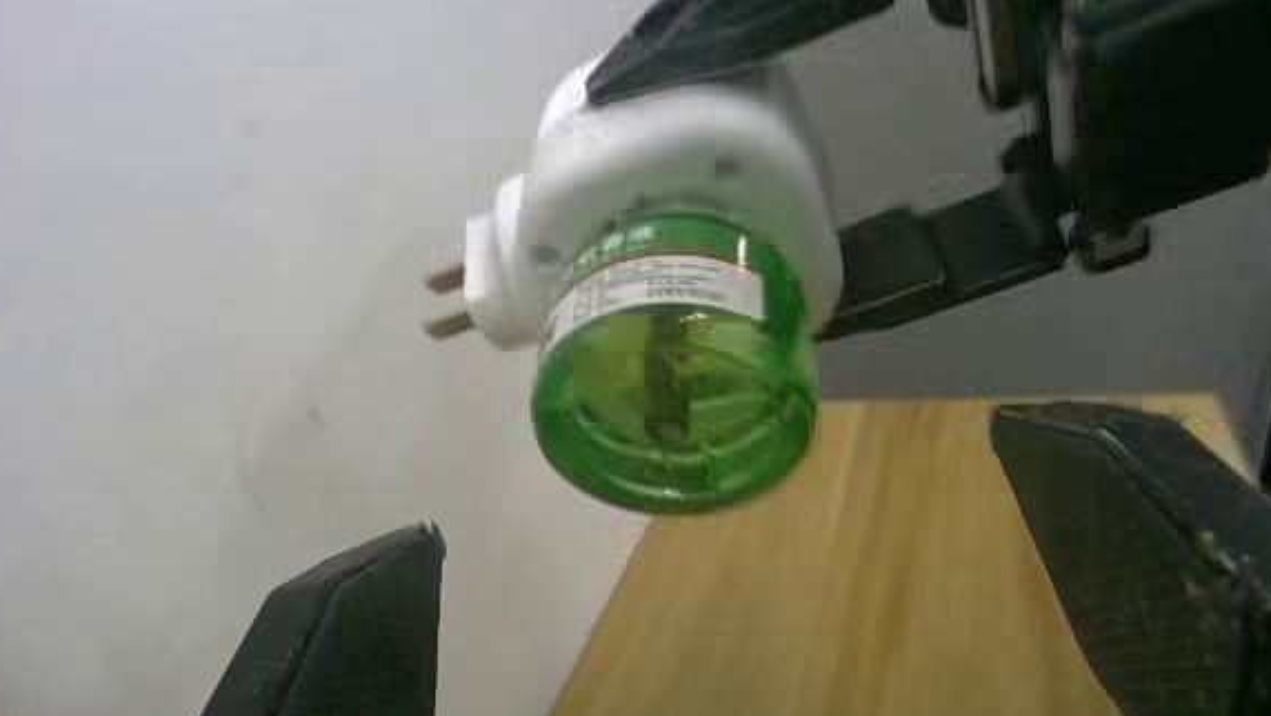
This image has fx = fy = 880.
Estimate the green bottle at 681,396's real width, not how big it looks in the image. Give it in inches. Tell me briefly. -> The true width of the green bottle at 681,396 is 1.5 in.
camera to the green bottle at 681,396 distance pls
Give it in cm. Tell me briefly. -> The green bottle at 681,396 sits 12.7 cm from the camera.
